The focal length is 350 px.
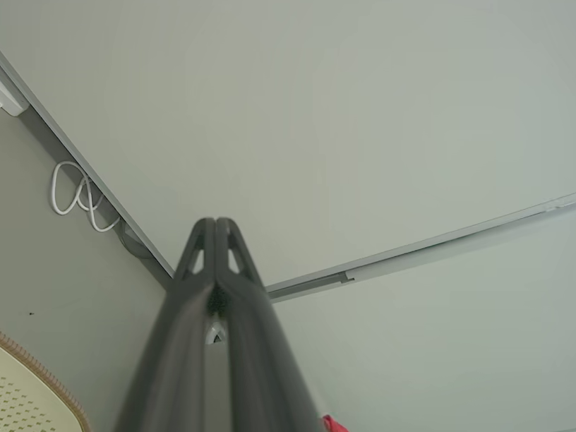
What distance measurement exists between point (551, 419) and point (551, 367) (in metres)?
0.367

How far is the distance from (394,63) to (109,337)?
2.532 ft

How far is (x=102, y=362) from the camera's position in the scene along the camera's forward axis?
640mm

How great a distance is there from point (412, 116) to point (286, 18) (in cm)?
30.2

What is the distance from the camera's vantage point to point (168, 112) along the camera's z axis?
0.637 meters

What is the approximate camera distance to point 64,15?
0.516m

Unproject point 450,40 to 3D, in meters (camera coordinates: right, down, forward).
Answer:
(0.275, -0.299, 0.623)

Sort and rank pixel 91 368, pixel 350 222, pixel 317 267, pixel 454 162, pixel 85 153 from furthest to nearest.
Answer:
pixel 317 267
pixel 350 222
pixel 454 162
pixel 85 153
pixel 91 368

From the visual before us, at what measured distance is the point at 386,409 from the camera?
1.325m

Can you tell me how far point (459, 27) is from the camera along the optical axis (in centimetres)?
61.2

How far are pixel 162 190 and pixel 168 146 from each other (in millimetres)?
113

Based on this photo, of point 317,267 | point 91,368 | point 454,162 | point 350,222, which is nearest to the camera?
point 91,368

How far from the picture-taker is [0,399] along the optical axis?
1.222ft

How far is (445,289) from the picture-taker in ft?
3.194

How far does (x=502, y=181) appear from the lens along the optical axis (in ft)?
2.625

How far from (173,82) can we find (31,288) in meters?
0.453

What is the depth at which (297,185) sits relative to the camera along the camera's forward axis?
2.501 ft

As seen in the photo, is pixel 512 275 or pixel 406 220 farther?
pixel 512 275

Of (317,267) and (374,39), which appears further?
(317,267)

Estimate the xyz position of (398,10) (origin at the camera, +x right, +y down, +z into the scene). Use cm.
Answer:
(18.0, -33.7, 58.5)

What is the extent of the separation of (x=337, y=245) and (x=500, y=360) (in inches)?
27.63

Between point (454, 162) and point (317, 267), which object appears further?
point (317, 267)

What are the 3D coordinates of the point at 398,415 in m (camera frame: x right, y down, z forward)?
(0.398, 0.730, 1.348)
